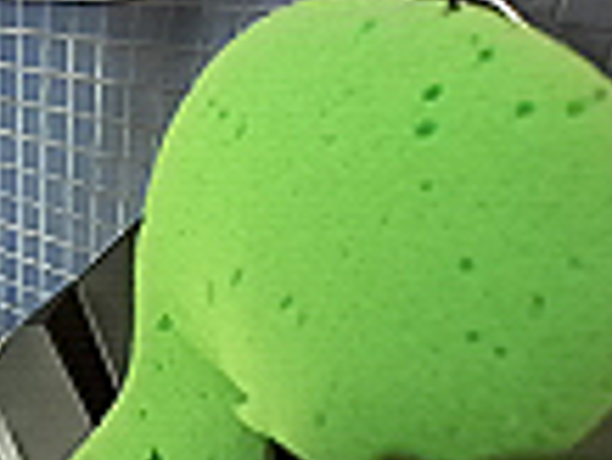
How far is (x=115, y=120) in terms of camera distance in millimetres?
660

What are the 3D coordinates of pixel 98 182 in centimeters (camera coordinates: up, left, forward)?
(7.1, 30.9, 69.4)

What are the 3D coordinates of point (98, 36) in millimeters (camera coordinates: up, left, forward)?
(268, 286, 642)

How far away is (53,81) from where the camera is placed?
2.246 feet

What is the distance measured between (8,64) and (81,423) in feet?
1.933

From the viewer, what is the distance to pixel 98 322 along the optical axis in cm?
44.1

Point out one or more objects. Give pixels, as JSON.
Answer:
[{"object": "bright green sponge", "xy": [412, 244]}]

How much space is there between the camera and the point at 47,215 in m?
0.745

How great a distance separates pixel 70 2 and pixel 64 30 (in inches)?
1.53

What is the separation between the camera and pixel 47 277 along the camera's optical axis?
774 mm

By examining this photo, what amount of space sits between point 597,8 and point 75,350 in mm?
558

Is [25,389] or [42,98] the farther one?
[42,98]

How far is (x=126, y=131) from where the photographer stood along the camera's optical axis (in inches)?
25.86

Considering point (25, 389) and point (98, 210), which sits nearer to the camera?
point (25, 389)

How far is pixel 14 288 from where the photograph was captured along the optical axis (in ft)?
2.655

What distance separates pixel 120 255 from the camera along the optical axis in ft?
1.385

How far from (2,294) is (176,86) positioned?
20.95 inches
